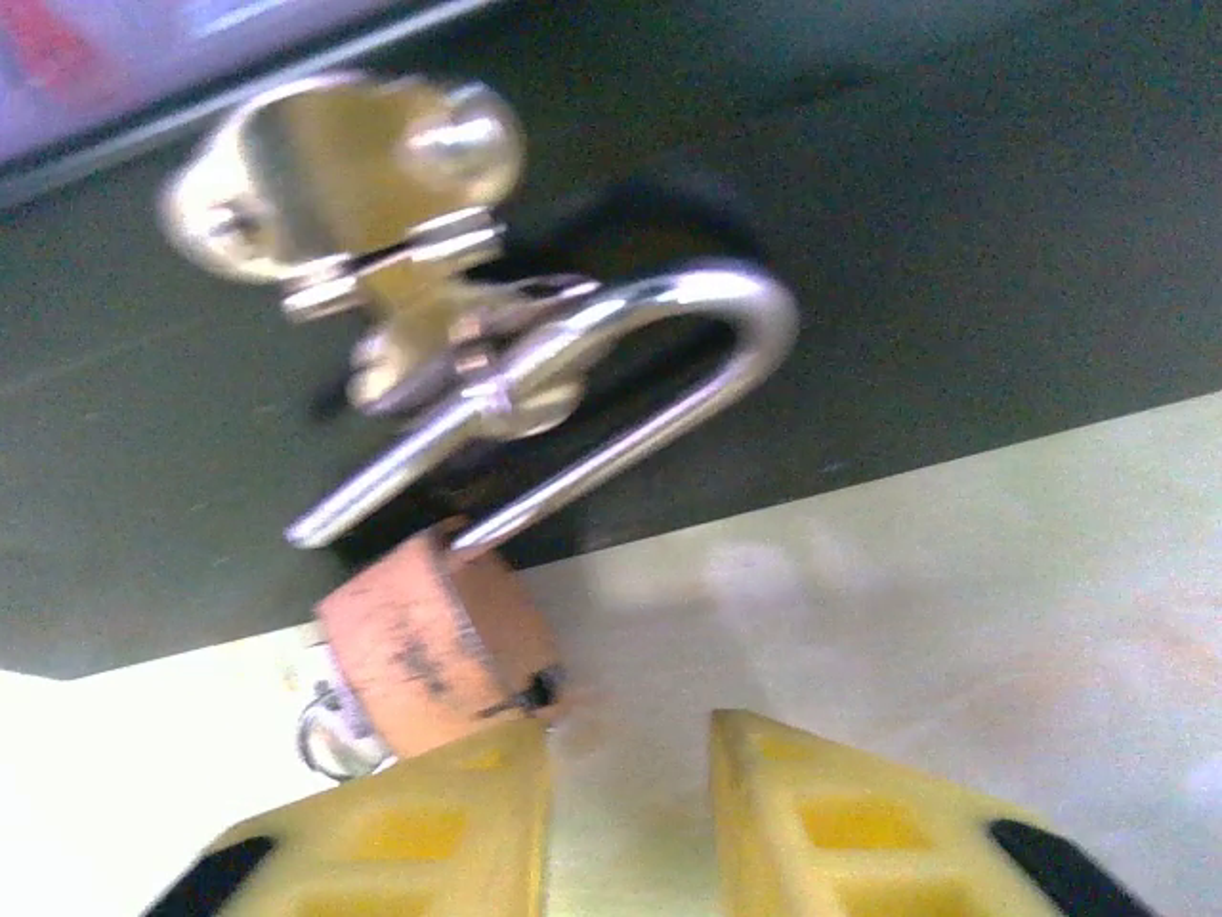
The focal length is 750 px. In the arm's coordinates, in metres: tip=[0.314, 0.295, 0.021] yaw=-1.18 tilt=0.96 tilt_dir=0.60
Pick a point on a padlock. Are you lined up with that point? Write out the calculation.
Padlock: pixel (424, 650)
Spot straight below the gripper: (652, 760)
Offset right in the picture ≈ -0.019 m
Offset up in the picture ≈ 0.010 m
Picture right, in the arm's axes = (cos(yaw), sin(yaw)) = (cos(-1.18), sin(-1.18)) = (0.381, -0.925)
Picture up, in the arm's axes = (-sin(yaw), cos(yaw)) = (0.925, 0.381)
Move = offset right × picture right + offset up × picture up = -0.019 × (0.381, -0.925) + 0.010 × (0.925, 0.381) = (0.002, 0.021) m
New position = tip + move = (0.314, 0.295) + (0.002, 0.021) = (0.316, 0.316) m
Length of the move = √(0.002² + 0.021²) = 0.021 m
Lined up (within 0.02 m)? 0.021 ≥ 0.02, so no
